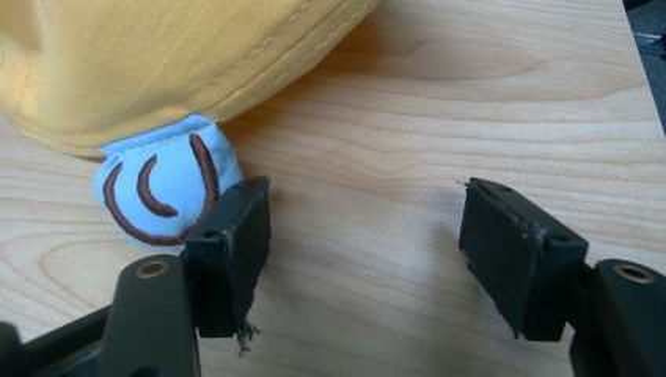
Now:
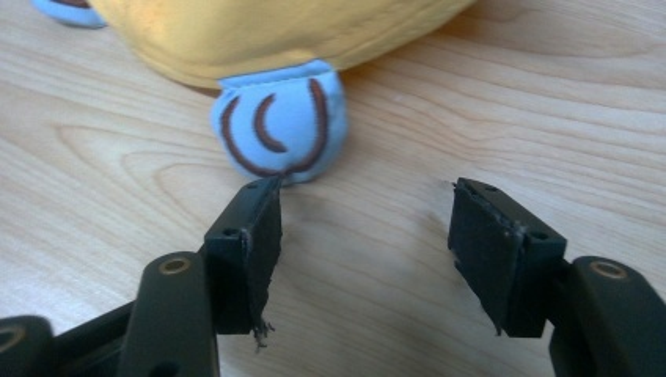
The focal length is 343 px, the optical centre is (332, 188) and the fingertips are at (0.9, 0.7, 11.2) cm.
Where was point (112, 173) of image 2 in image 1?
out of view
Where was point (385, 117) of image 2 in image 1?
[294, 161]
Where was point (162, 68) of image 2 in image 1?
[44, 141]
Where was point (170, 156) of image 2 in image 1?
[58, 236]
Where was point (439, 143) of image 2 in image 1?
[351, 181]
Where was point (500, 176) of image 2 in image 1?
[417, 205]
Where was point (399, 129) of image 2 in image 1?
[309, 172]
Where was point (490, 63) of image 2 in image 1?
[394, 94]
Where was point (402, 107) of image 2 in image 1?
[311, 149]
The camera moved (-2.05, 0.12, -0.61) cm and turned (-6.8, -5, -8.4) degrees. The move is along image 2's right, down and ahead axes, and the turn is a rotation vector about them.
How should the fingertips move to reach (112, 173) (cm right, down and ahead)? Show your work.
Match in image 1: out of view, so can't triangulate
Depth ≈ 12.1 cm
Right of the camera = (x - centre x) · depth / focal length = (112 - 332) · 12.1 / 343 = -7.8 cm
Down from the camera = (y - centre y) · depth / focal length = (173 - 188) · 12.1 / 343 = -0.5 cm
Offset = (right, down, depth) - fingertips = (-7.8, -0.5, 12.1) - (0.9, 0.7, 11.2) = (-8.7, -1.2, 0.9) cm
Would the fingertips close on that exact spot? no
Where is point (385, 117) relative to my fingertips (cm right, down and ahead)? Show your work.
Match in image 1: (294, 161)
Lens distortion: small
With the camera's turn undone = (294, 161) rotated by (6.8, 5, 8.4) degrees = (331, 117)
Parallax in x = 331 - 385 = -54 px
Pixels from centre = 331 - 332 = -1 px
Depth = (focal length · move right - pixels from centre · move ahead) / parallax = (343 · (-2.05) - (-1) · (-0.61)) / (-54) = (-703.15 - 0.61) / (-54) = -703.76 / (-54) = 13.0 cm
Right of the camera = (x - centre x) · depth / focal length = (385 - 332) · 13.0 / 343 = 2.0 cm
Down from the camera = (y - centre y) · depth / focal length = (117 - 188) · 13.0 / 343 = -2.7 cm
Offset = (right, down, depth) - fingertips = (2.0, -2.7, 13.0) - (0.9, 0.7, 11.2) = (1.1, -3.4, 1.8) cm
Would the fingertips close on that exact spot? no
